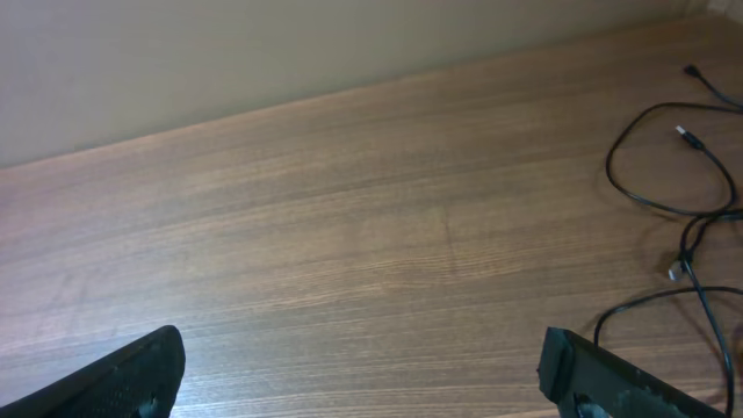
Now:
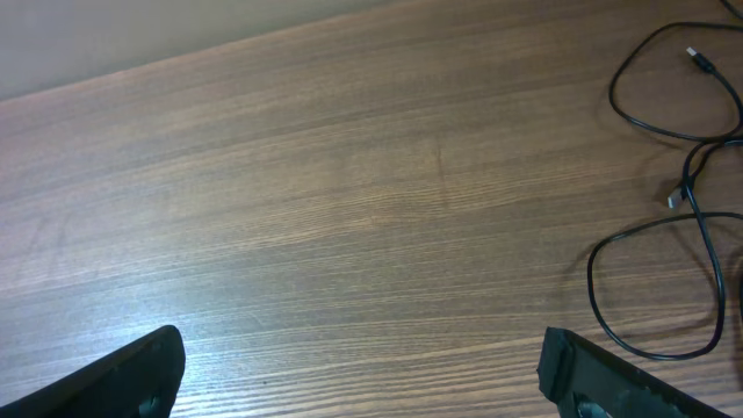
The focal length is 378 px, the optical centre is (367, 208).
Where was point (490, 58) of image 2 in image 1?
[493, 131]
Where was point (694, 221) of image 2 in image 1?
[695, 294]
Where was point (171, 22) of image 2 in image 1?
[200, 93]
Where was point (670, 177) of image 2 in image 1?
[669, 249]
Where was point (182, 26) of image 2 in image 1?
[210, 96]
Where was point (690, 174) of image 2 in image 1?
[687, 247]
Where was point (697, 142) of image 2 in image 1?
[691, 216]
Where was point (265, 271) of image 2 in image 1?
[278, 334]
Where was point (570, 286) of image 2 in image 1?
hidden
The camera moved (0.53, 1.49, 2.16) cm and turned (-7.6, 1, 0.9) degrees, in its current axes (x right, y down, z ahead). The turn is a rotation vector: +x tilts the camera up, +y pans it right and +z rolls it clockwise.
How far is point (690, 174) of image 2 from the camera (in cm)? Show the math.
Same point in image 1: (687, 247)
Lens distortion: small
Corrected for the turn = (687, 247) rotated by (7.6, -1, -0.9) degrees = (675, 192)
Parallax in y = 192 - 174 = 18 px
Pixels from centre = 192 - 208 = -16 px
Depth = (focal length · move down - pixels from centre · move ahead) / parallax = (378 · 1.49 - (-16) · 2.16) / 18 = (563.22 - (-34.56)) / 18 = 597.78 / 18 = 33.2 cm
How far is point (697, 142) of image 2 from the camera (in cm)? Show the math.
Same point in image 1: (691, 216)
Lens distortion: small
Corrected for the turn = (691, 216) rotated by (7.6, -1, -0.9) degrees = (682, 161)
Parallax in y = 161 - 142 = 19 px
Pixels from centre = 161 - 208 = -47 px
Depth = (focal length · move down - pixels from centre · move ahead) / parallax = (378 · 1.49 - (-47) · 2.16) / 19 = (563.22 - (-101.52)) / 19 = 664.74 / 19 = 35.0 cm
